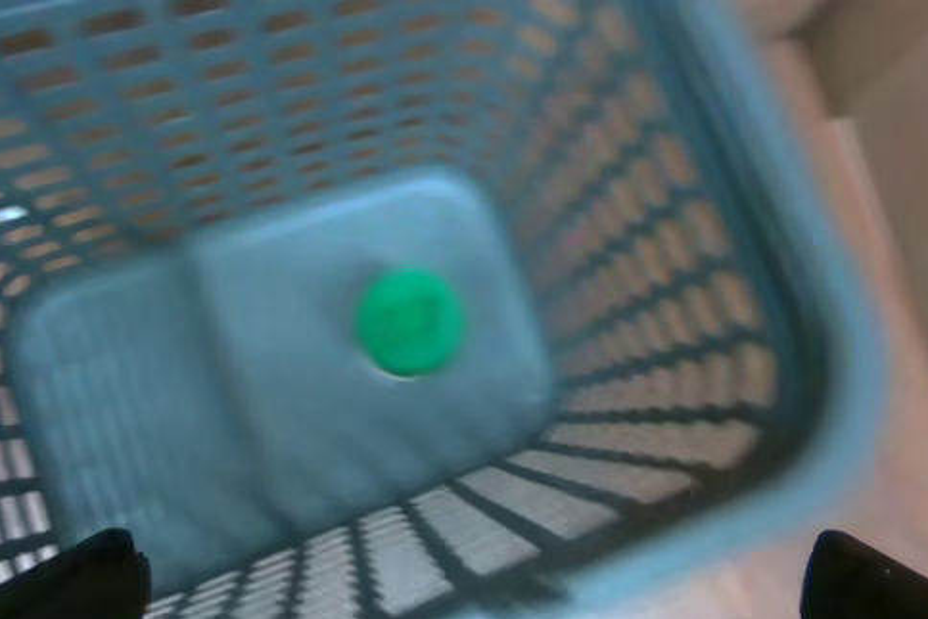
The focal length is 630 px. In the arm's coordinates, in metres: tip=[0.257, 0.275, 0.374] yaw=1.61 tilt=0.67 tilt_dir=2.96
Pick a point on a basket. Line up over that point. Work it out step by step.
Basket: at (140, 175)
Going straight down, the gripper lands at: (354, 487)
Offset right in the picture ≈ -0.137 m
Offset up in the picture ≈ 0.183 m
Picture right, in the arm's axes = (cos(yaw), sin(yaw)) = (cos(1.61), sin(1.61)) = (-0.039, 0.999)
Picture up, in the arm's axes = (-sin(yaw), cos(yaw)) = (-0.999, -0.039)
Move = offset right × picture right + offset up × picture up = -0.137 × (-0.039, 0.999) + 0.183 × (-0.999, -0.039) = (-0.177, -0.144) m
Goal = tip + move = (0.257, 0.275) + (-0.177, -0.144) = (0.080, 0.131) m
Length of the move = √((-0.177)² + (-0.144)²) = 0.228 m
Lined up before moving (within 0.02 m)? 0.228 ≥ 0.02, so no
